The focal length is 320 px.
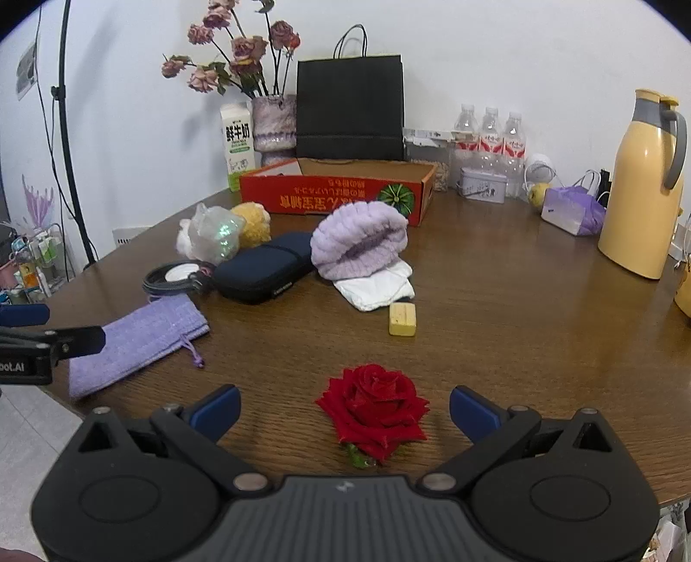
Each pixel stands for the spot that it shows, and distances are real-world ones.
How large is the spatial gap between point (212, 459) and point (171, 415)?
0.027m

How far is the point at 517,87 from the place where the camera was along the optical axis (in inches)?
22.44

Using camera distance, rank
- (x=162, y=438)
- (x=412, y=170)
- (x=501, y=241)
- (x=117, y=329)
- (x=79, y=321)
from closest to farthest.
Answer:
(x=162, y=438), (x=117, y=329), (x=79, y=321), (x=501, y=241), (x=412, y=170)

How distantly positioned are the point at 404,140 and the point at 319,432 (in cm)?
66.1

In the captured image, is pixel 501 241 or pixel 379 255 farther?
pixel 501 241

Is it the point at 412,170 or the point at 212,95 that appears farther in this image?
the point at 212,95

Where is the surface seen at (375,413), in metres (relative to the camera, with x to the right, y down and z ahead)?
(0.015, 0.052, 0.159)

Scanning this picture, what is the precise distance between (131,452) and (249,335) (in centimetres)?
20.4

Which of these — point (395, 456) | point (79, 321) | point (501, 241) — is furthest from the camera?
point (501, 241)

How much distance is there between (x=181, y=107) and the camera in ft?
2.582

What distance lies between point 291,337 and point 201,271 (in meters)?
0.130

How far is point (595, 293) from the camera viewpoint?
12.15 inches

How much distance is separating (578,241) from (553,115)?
0.404m

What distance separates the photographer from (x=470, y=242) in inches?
16.74

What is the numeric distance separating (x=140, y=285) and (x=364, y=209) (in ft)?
0.940

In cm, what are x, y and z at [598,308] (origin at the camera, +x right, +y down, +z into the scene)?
(28.8, -0.4, 28.4)

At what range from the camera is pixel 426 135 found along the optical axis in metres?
0.615

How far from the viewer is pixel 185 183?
0.941 meters

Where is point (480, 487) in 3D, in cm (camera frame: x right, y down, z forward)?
(2.6, 3.4, 5.2)

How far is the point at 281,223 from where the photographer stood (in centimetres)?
49.4

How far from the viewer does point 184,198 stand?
3.194 ft

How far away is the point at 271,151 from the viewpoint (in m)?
0.714

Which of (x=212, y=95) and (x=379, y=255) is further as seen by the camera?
(x=212, y=95)
